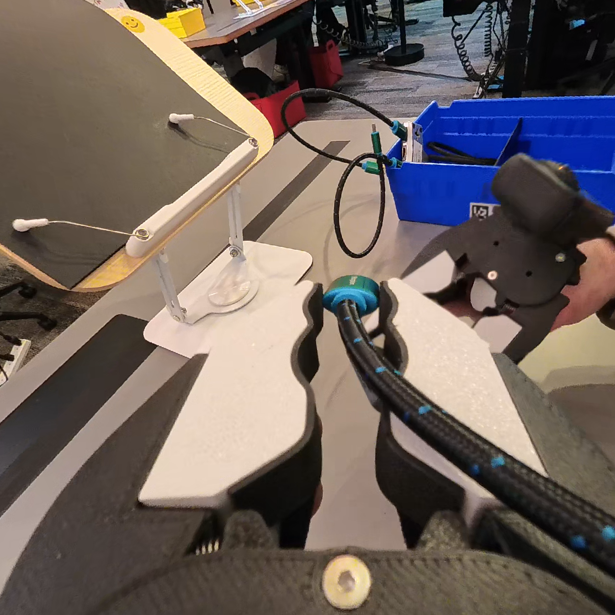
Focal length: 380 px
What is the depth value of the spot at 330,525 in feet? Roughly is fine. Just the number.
1

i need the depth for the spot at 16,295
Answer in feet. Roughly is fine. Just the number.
7

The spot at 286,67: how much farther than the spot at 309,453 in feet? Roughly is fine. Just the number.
11

